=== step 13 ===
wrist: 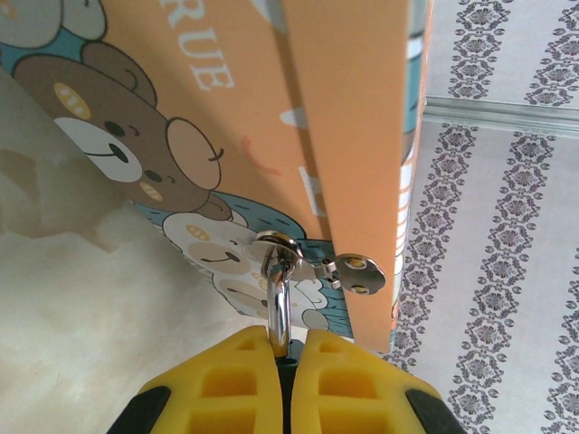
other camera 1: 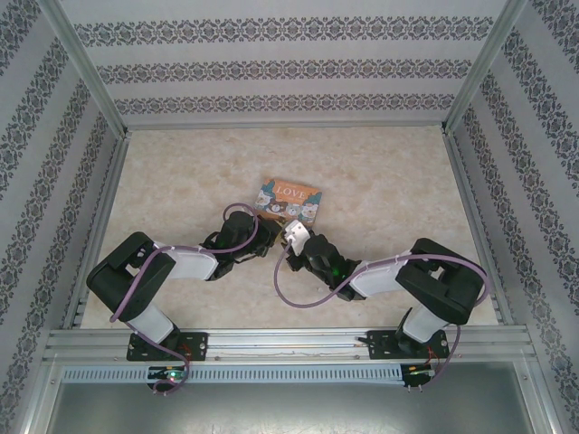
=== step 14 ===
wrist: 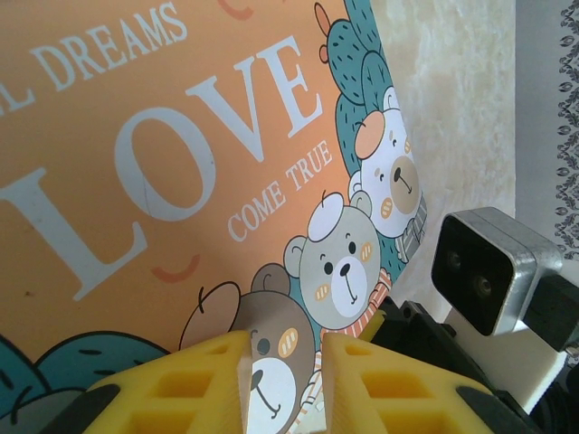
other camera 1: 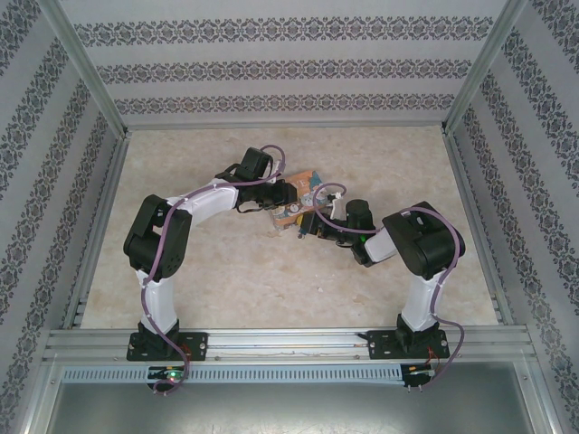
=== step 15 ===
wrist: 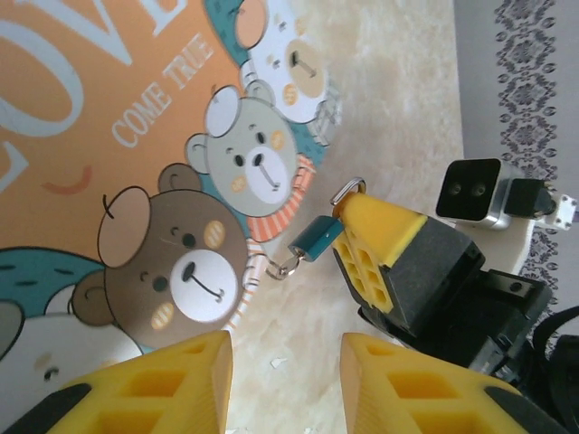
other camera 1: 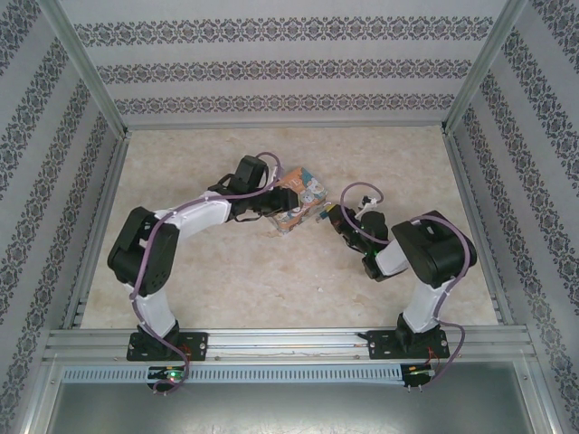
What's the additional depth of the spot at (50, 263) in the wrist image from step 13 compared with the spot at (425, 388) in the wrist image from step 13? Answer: My estimate is 3.9 centimeters.
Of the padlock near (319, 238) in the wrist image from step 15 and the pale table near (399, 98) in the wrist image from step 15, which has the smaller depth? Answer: That would be the padlock.
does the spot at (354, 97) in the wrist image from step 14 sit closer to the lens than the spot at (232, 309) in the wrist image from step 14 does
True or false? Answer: False
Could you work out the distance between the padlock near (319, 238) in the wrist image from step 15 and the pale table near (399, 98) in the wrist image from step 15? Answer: Estimated: 26.0 centimeters.
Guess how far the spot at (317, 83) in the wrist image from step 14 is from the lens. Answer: Looks like 10.9 centimeters.
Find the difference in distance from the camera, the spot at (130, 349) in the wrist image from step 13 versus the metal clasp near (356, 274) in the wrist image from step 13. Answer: That's about 5.9 centimeters.
